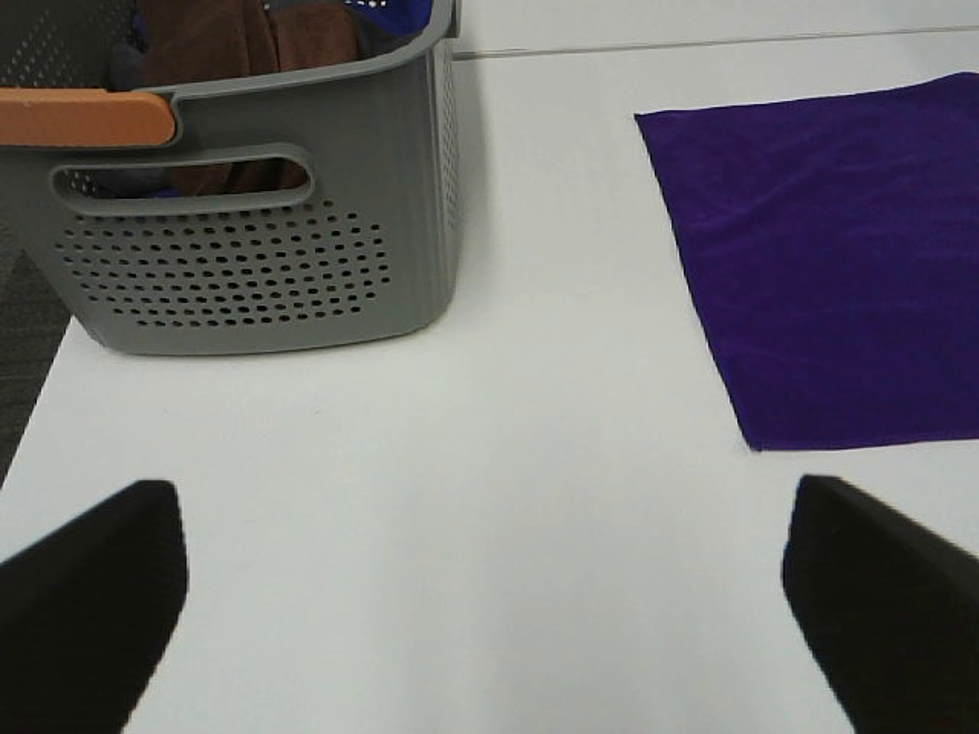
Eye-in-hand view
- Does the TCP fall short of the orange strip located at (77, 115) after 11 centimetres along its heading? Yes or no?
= yes
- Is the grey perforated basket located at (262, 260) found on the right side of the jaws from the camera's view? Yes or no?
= no
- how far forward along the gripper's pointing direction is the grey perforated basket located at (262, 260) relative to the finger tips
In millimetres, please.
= 289
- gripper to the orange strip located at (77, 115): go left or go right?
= left
